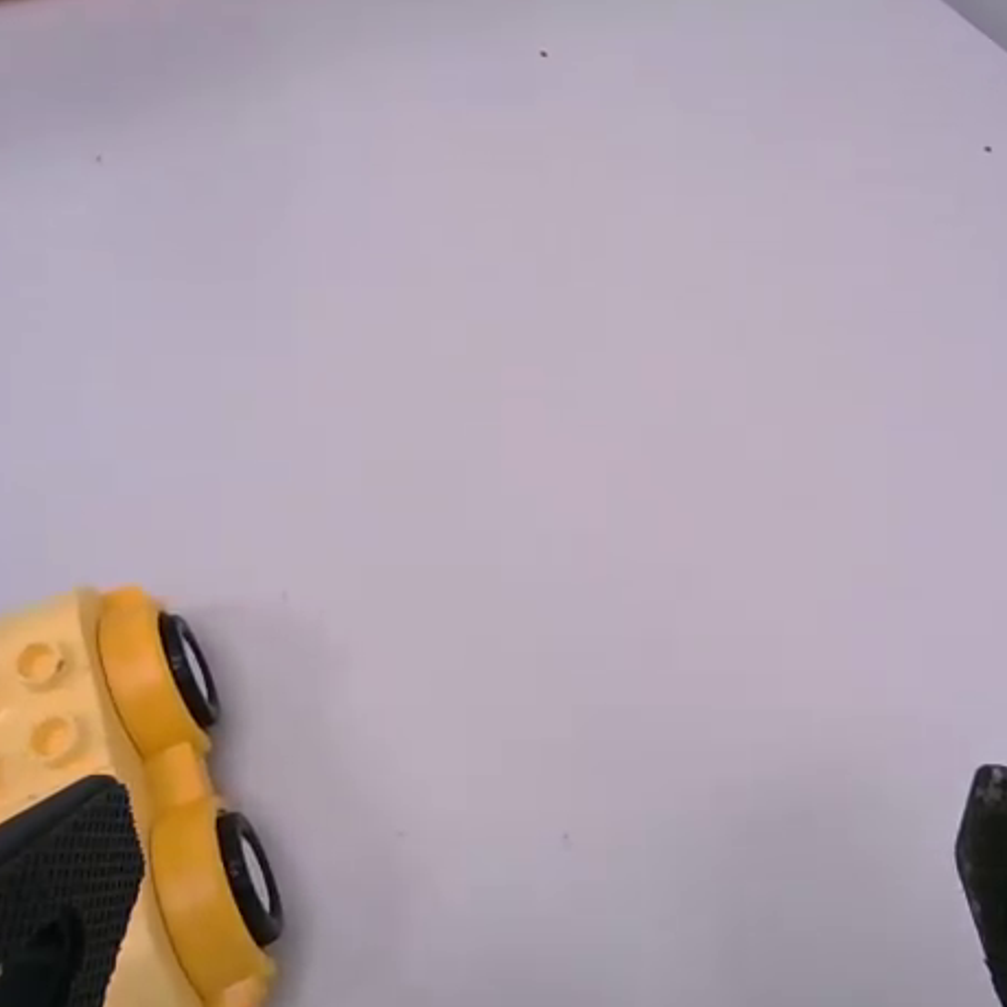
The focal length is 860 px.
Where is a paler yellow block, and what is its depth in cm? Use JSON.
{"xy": [90, 681], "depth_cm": 16.3}
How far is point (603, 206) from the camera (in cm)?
29.5
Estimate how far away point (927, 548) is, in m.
0.231
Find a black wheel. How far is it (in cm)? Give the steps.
Location: (241, 854)
Edges: (228, 812), (272, 943)
Span in pixels = sqrt((272 - 228)^2 + (943 - 812)^2) = 138 px
Physical span: about 2.6 cm
Distance = focal length * physical span / span in pixels = 860 * 2.6 / 138 = 16.2 cm
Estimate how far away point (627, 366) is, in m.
0.259
